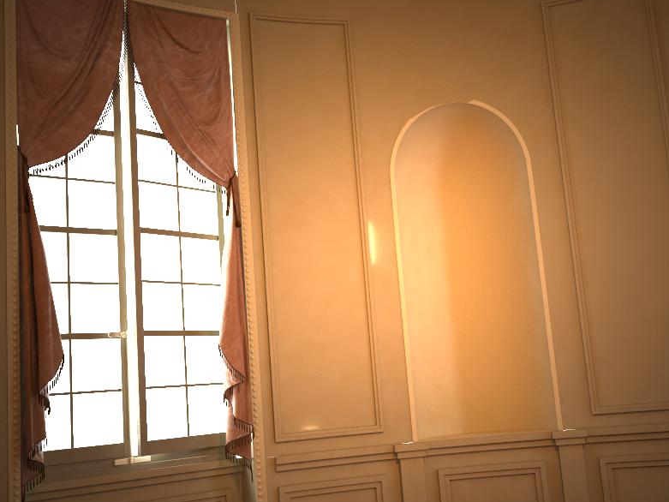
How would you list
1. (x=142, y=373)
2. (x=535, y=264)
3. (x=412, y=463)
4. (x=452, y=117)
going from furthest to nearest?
(x=452, y=117) → (x=535, y=264) → (x=412, y=463) → (x=142, y=373)

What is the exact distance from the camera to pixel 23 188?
4143 mm

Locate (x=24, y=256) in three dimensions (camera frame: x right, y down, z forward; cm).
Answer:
(-162, 3, 406)

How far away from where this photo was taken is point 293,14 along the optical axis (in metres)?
5.24

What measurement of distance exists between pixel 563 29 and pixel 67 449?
13.5ft

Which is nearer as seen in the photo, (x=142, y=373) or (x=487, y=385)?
(x=142, y=373)

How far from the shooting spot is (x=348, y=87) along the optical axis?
5.22m

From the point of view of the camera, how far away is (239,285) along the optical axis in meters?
4.71

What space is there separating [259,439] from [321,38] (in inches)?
106

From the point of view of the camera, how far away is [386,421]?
15.8ft

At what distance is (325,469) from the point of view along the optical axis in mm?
4682

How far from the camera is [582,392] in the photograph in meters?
4.76

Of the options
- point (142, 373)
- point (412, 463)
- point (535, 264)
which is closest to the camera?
point (142, 373)

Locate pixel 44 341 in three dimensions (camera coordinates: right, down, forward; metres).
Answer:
(-1.47, 0.46, 3.92)

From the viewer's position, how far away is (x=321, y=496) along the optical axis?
15.2 feet

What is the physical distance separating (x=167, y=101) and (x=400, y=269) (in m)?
1.81

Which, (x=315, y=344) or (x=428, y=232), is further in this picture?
(x=428, y=232)

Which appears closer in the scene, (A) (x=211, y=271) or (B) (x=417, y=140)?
(A) (x=211, y=271)

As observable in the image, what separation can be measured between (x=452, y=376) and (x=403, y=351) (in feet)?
1.99

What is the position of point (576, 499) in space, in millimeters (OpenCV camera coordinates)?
(1509, 1544, 4618)

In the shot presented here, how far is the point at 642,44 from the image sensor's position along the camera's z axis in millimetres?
4964

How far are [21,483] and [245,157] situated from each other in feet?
7.54

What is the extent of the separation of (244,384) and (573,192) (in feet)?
8.10
